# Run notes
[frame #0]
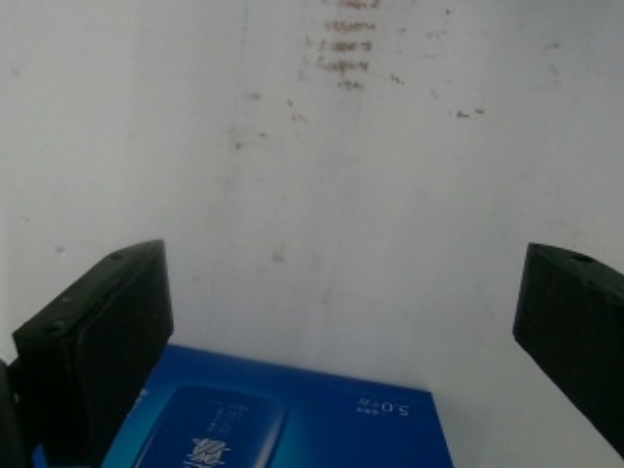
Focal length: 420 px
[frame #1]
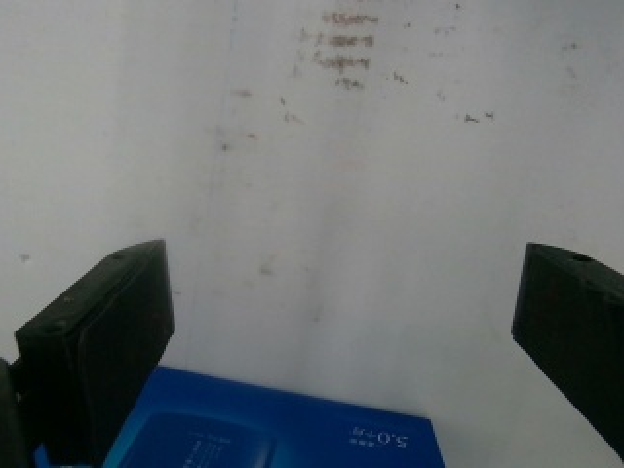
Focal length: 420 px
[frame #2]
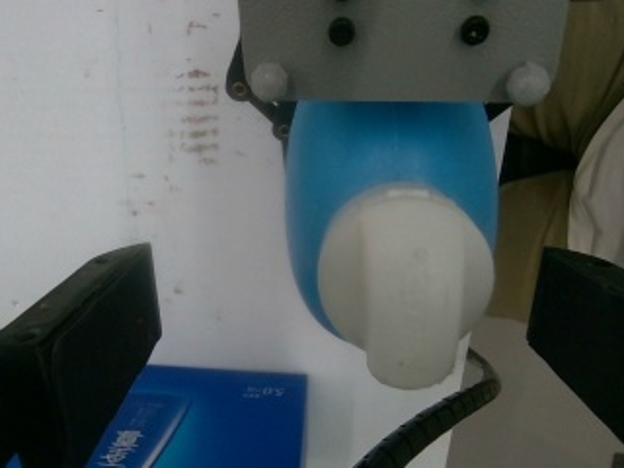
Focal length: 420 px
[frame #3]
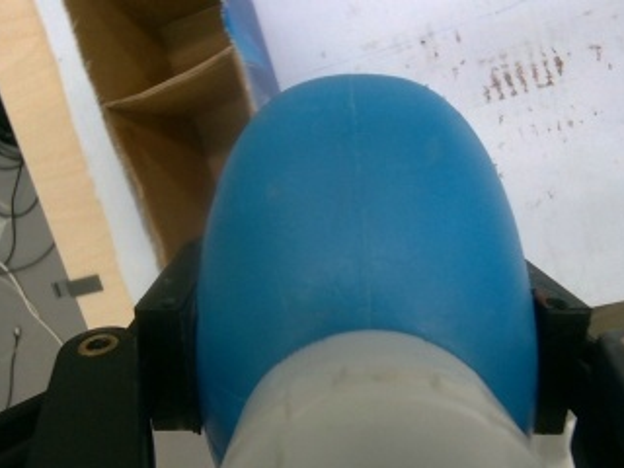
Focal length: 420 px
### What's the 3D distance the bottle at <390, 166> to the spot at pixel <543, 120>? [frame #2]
I'd say 0.449 metres.

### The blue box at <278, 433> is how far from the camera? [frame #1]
It's 0.225 metres away.

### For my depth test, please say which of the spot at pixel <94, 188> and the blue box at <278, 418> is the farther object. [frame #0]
The spot at pixel <94, 188> is deeper.

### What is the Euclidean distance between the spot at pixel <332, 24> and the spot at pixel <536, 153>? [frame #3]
0.231 metres or so.

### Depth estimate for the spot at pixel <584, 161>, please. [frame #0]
I'd say 0.252 metres.

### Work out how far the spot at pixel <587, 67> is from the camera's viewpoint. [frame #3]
It's 0.391 metres away.

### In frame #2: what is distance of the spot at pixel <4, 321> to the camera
Estimated at 0.384 metres.

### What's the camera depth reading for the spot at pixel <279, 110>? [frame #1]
It's about 0.237 metres away.

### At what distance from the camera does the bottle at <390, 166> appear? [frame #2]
Roughly 0.082 metres from the viewpoint.

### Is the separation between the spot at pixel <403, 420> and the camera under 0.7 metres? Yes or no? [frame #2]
yes

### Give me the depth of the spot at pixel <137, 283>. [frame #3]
Maybe 0.481 metres.

